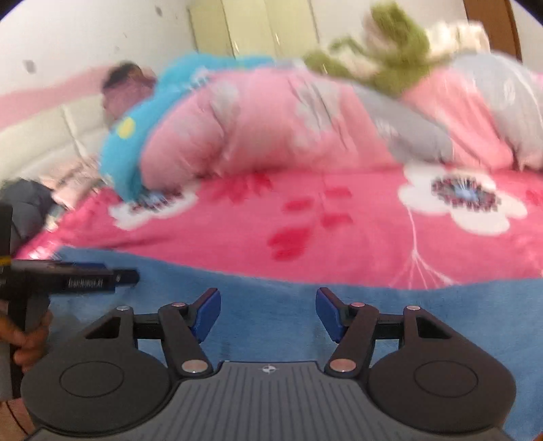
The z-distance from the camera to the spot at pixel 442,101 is 0.33 m.
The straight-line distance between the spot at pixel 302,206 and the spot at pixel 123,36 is 1.70 m.
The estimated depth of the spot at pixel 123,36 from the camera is 1.05 m.
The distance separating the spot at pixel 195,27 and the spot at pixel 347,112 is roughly 2.20 m.
